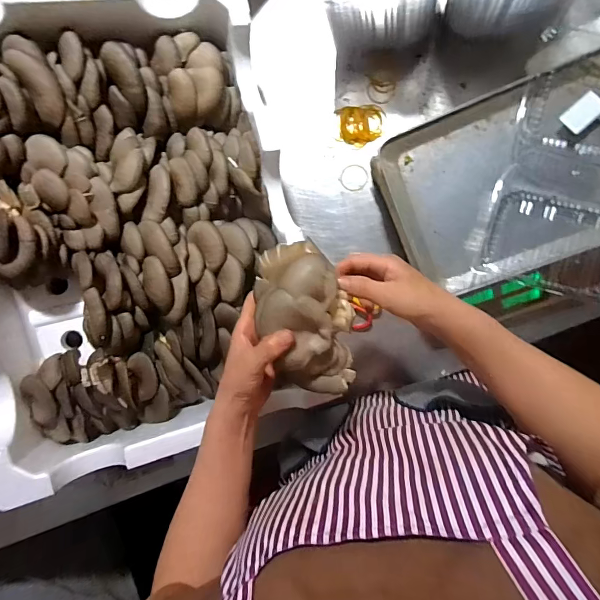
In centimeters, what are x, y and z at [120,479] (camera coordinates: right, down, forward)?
(-30.9, 30.9, 69.1)

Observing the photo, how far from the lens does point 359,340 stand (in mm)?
674

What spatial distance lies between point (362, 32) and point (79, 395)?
622 millimetres

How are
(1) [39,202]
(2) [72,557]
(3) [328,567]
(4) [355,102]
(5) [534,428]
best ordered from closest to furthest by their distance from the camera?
(3) [328,567], (5) [534,428], (1) [39,202], (4) [355,102], (2) [72,557]

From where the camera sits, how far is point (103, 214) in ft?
1.696

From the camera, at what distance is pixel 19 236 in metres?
0.485

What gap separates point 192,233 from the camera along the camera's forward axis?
0.550 meters

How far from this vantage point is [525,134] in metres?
0.523

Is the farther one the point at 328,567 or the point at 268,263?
the point at 268,263

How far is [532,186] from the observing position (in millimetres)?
531

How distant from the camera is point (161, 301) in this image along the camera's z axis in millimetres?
522

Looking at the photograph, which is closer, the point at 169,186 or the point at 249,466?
the point at 249,466

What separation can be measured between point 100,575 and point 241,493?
114.2 cm

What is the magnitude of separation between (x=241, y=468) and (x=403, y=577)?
214 mm

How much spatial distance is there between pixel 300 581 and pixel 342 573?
0.098 feet

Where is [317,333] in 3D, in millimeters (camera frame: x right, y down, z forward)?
(18, 34, 412)

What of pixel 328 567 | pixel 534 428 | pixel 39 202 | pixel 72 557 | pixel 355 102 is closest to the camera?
pixel 328 567

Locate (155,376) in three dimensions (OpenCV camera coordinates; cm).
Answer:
(-19.5, 10.3, 53.9)

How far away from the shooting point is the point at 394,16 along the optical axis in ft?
1.806

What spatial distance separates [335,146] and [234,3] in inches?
9.51

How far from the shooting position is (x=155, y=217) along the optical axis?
53.2 cm

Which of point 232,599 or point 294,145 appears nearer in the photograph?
point 232,599

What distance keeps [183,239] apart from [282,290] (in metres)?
0.222
